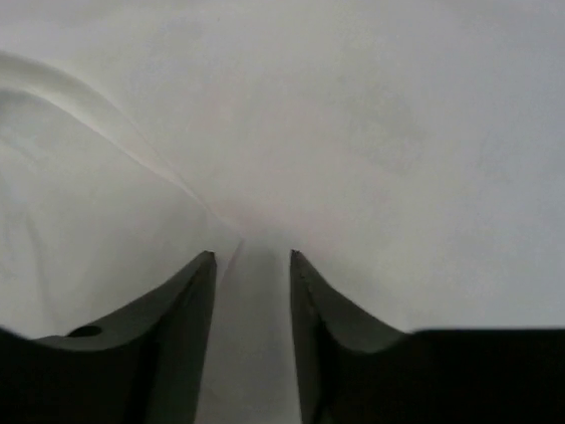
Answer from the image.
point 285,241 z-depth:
0.179 m
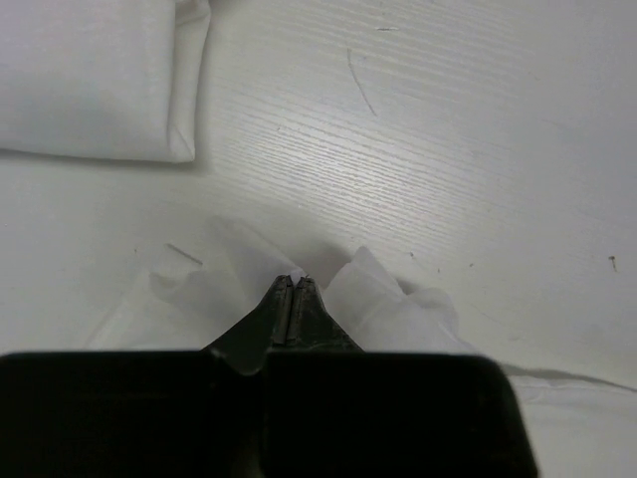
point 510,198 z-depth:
0.232 m
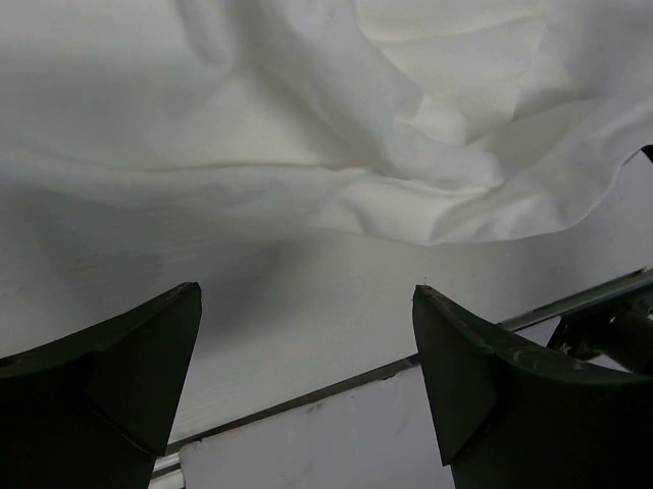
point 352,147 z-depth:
0.199 m
